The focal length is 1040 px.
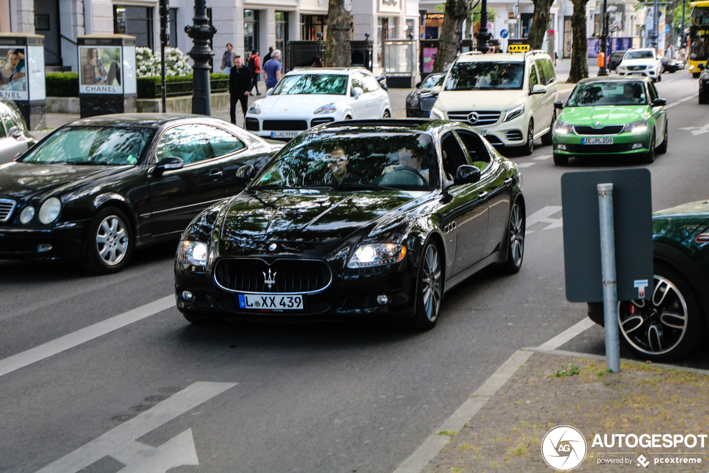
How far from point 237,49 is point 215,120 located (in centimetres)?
3567

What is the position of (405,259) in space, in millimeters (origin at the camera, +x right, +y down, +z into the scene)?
(341, 150, 6922)

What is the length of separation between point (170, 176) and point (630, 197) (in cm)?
621

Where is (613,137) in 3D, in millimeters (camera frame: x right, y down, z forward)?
(4562, -1746, 18328)

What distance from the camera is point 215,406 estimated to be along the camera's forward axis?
5.74 meters

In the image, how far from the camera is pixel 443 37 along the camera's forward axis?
119ft

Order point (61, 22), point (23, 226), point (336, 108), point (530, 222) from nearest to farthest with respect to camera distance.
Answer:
point (23, 226)
point (530, 222)
point (336, 108)
point (61, 22)

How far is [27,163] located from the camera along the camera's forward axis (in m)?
10.7

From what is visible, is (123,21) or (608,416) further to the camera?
(123,21)

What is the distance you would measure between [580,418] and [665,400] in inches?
21.9

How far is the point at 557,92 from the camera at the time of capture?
84.3ft

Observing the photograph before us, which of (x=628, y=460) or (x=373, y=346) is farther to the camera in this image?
(x=373, y=346)

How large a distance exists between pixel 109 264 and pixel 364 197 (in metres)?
3.38

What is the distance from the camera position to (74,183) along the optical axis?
9.77m

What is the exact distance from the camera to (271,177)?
827cm

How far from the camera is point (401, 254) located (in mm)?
6918

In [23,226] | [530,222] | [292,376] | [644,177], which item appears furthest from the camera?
[530,222]

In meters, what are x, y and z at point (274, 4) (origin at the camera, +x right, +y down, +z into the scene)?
(-3.79, -11.02, 49.44)

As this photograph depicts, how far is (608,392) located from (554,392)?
276 mm

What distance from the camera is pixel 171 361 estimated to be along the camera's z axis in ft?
22.0

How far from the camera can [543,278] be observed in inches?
364

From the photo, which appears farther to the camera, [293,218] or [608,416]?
[293,218]

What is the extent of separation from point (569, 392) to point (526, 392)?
0.71 feet
